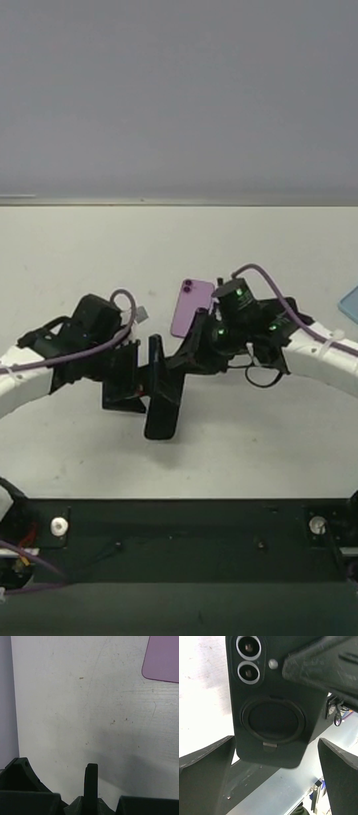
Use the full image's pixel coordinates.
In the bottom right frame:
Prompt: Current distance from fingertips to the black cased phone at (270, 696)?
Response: 48 millimeters

